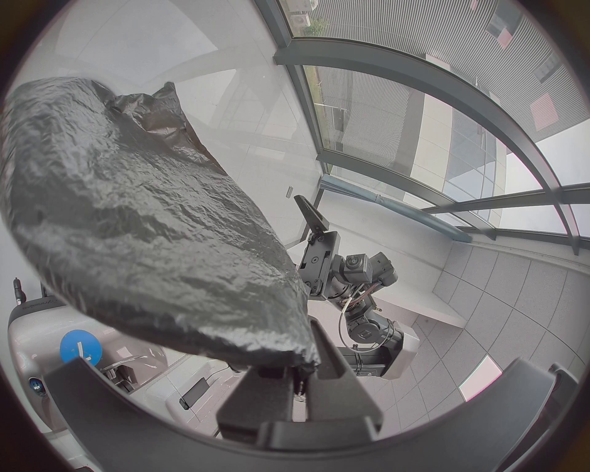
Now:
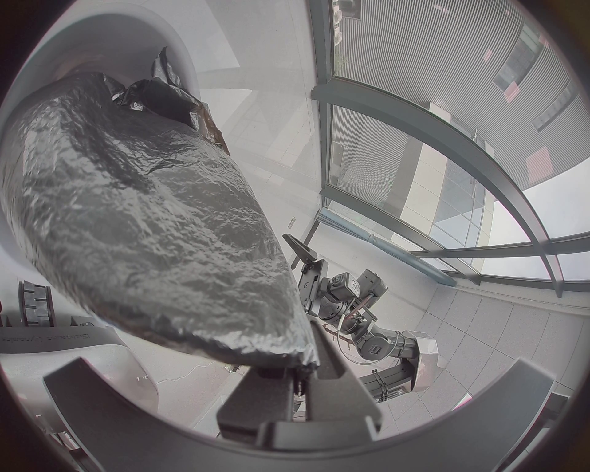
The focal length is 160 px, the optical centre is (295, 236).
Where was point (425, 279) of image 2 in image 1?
[439, 237]
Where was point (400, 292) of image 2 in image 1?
[415, 252]
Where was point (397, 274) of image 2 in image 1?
[410, 233]
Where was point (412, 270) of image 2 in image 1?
[425, 228]
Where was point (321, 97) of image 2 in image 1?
[288, 62]
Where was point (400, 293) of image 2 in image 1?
[415, 253]
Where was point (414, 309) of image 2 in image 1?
[431, 268]
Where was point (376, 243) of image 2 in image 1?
[384, 203]
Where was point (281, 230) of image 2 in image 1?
[279, 201]
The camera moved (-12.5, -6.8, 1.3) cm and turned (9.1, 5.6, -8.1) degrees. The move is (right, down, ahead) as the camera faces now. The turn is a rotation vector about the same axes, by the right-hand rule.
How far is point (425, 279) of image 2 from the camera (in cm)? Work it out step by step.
Match in image 1: (439, 237)
Lens distortion: too large to triangulate
Estimated depth ≈ 248.7 cm
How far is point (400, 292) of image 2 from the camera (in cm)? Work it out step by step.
Match in image 1: (415, 252)
Lens distortion: too large to triangulate
Estimated depth ≈ 254.5 cm
